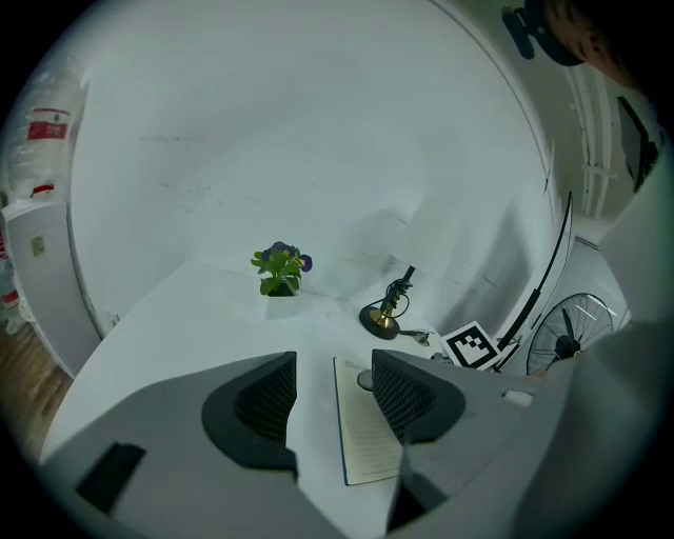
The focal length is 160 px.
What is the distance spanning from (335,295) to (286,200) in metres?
0.310

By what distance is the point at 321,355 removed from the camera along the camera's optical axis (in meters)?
0.291

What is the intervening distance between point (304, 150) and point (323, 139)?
52mm

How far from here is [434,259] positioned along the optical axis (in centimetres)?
32.4

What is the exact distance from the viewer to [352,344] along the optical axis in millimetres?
350

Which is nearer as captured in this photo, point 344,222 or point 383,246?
point 344,222

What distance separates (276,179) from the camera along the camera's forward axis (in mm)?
328

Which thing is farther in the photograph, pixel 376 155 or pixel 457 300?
pixel 457 300

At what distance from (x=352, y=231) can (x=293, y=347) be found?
32.1 cm

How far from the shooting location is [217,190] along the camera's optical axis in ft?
0.979

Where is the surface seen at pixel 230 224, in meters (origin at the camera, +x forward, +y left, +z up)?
(0.340, 0.266, 0.110)

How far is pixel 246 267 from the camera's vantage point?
1.293 ft

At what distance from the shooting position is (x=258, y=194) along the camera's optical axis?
33.1 centimetres

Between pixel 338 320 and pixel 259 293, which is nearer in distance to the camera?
pixel 259 293

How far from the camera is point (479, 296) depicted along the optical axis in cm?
79.5

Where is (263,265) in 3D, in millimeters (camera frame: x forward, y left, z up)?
(271, 134, 6)

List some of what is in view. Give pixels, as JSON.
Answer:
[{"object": "notebook", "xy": [362, 436]}]

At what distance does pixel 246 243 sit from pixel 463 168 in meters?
0.747
